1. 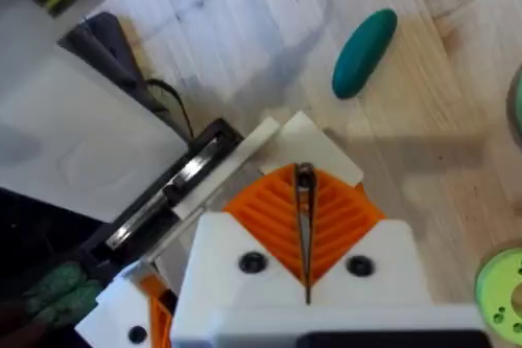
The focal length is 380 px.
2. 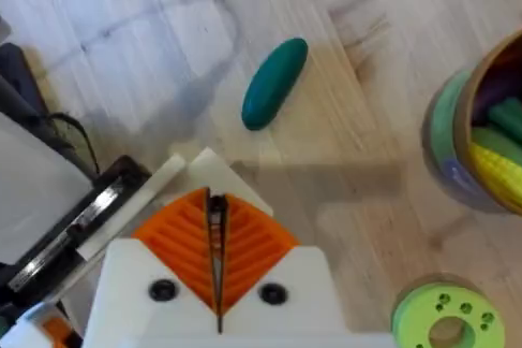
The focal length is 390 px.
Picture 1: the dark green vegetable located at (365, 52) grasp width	3.4 cm
